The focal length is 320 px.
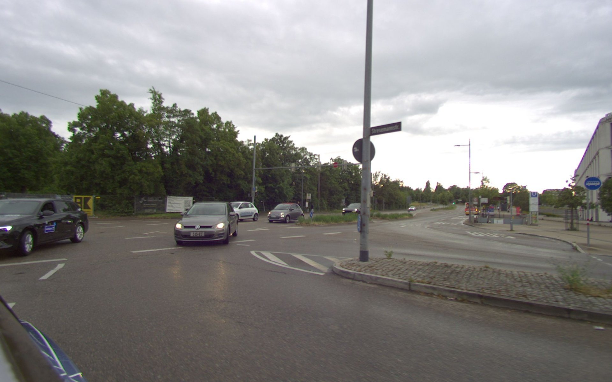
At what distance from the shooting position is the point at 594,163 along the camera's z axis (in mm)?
58609

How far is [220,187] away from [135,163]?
1133cm

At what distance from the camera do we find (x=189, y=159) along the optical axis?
3398 centimetres

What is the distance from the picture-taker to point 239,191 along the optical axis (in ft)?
142

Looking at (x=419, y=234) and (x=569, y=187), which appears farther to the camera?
(x=569, y=187)

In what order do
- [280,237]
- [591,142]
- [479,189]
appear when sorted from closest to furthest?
[280,237], [479,189], [591,142]

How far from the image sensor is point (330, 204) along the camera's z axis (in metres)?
70.7

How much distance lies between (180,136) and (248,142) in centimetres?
1391

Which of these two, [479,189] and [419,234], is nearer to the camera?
[419,234]

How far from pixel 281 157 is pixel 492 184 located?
112 feet

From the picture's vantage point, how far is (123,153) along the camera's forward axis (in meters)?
29.7

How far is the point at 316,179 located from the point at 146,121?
3979cm

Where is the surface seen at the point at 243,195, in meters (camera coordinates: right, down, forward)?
(-7.86, 0.79, 43.45)

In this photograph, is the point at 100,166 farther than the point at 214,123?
No

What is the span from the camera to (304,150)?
64482mm

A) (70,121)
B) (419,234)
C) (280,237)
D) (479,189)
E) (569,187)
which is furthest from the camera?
(479,189)

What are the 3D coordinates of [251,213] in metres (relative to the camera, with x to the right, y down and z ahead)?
(-3.97, 1.82, 25.36)

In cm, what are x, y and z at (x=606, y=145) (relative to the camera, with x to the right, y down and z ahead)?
(4612, -662, 4800)

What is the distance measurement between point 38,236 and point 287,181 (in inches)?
1732

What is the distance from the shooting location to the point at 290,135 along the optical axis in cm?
5988

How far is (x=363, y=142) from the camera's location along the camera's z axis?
7.59 m

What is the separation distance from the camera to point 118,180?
29.9 metres

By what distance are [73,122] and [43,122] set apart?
639 inches
